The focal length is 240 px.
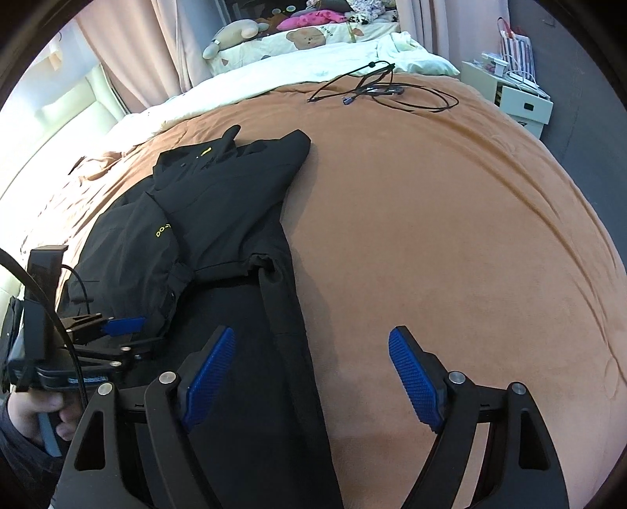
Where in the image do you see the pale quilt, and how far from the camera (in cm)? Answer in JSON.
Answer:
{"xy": [274, 74], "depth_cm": 61.4}

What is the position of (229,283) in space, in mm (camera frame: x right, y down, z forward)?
(-71, 21, 205)

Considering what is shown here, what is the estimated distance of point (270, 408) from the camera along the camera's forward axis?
13.4cm

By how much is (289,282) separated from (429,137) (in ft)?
0.940

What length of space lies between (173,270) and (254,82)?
2.250 ft

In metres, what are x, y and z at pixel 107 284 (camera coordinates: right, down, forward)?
(-0.265, 0.033, 0.236)

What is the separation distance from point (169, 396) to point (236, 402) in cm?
9.3

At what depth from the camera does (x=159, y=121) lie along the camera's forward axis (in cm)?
65.4

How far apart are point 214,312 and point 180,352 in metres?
0.047

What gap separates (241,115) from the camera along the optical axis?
0.508 metres

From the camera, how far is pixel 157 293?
0.210m

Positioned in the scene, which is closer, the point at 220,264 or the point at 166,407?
the point at 166,407

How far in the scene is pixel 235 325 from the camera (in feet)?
0.584

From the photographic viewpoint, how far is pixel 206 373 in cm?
7.4

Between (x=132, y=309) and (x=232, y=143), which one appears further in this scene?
(x=232, y=143)

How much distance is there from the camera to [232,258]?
0.223 metres

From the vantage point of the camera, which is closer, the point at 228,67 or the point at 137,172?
the point at 137,172

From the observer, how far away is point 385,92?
0.409 m

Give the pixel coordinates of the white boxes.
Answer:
[517,106]
